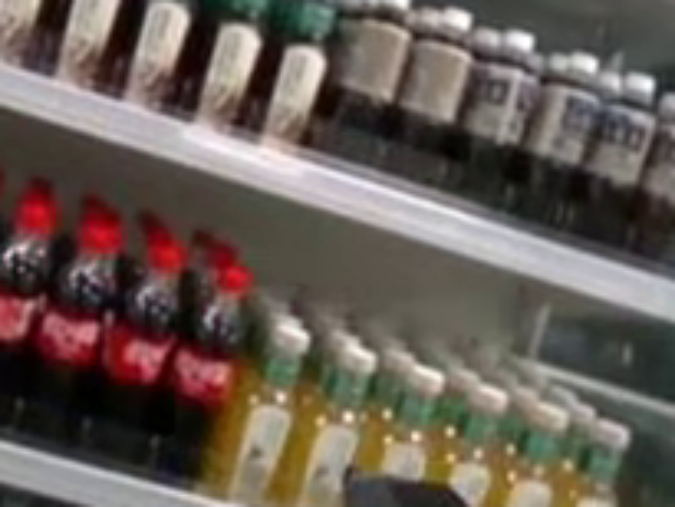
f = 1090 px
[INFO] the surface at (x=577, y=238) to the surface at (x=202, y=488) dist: 0.48 m
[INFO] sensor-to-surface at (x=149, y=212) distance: 1.36 m
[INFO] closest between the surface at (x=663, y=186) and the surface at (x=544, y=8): The surface at (x=663, y=186)
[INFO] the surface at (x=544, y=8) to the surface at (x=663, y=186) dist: 0.34 m
